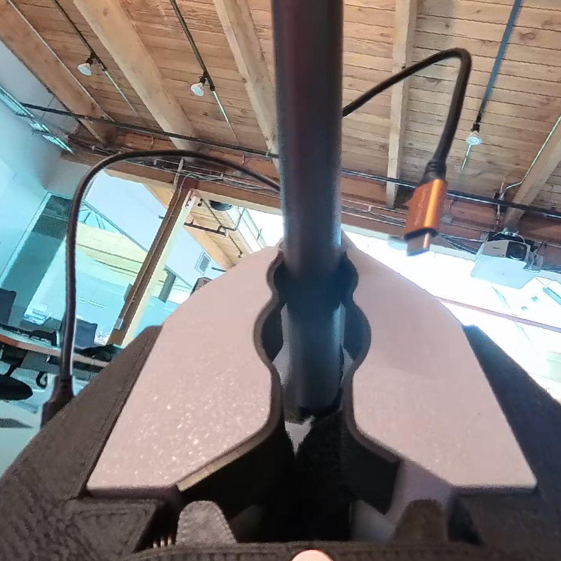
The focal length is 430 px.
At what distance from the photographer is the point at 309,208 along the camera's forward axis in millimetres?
101

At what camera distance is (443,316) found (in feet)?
0.307

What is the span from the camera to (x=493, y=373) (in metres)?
0.078

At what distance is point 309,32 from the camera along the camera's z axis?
0.280 ft

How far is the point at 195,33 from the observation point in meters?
3.687

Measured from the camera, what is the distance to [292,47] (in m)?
0.087

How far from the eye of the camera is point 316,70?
0.088 metres
